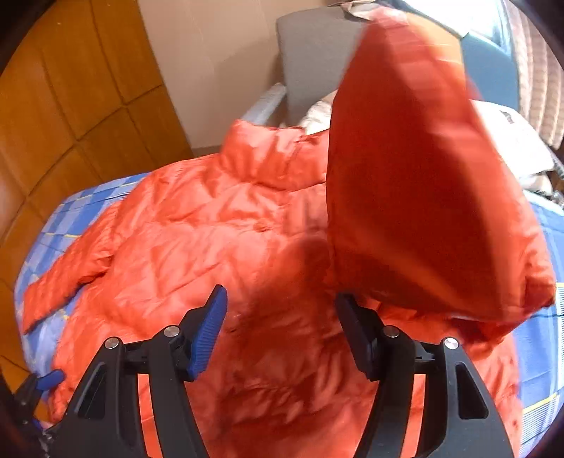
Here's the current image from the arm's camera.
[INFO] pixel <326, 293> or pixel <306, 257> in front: Pixel <326, 293>.
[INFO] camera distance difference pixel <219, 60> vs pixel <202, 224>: 721 millimetres.
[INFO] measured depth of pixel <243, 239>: 202 millimetres.
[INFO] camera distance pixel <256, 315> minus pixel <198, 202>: -86 millimetres.
